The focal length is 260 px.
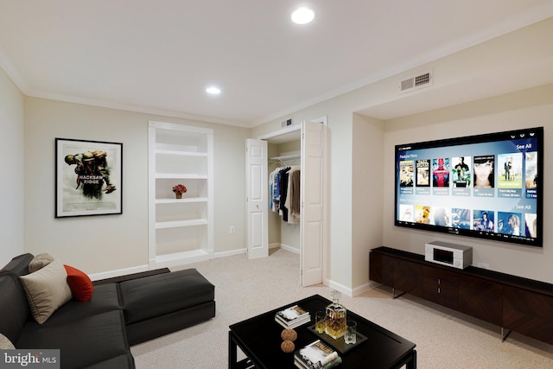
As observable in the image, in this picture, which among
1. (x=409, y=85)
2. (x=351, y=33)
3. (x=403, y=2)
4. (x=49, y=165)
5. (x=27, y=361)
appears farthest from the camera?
(x=49, y=165)

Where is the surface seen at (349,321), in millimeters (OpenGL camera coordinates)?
(491, -924, -1751)

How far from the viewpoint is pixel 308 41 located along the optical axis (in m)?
2.21

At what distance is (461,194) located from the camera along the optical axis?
2.85m

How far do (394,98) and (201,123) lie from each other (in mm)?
3249

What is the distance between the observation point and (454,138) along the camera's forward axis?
114 inches

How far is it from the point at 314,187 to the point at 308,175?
7.6 inches

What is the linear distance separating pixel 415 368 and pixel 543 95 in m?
2.60

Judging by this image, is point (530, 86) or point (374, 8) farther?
point (530, 86)

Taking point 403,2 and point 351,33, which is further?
point 351,33

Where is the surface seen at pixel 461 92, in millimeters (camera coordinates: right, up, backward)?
(1799, 889, -2527)

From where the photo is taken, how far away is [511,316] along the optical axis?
7.27ft

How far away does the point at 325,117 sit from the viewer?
11.7 feet

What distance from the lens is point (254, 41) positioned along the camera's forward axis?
2.22 m

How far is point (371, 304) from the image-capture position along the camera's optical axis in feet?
9.92

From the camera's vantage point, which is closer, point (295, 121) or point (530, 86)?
point (530, 86)

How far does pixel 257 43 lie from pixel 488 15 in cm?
173

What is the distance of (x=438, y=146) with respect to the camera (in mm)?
3021

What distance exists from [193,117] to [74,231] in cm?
246

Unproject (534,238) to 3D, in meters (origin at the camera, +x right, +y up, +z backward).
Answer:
(2.34, -0.49, -2.37)

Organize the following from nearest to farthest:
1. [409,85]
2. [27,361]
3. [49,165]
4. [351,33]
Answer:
[27,361] < [351,33] < [409,85] < [49,165]

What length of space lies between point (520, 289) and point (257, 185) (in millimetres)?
3748

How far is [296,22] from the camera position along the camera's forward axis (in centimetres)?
196
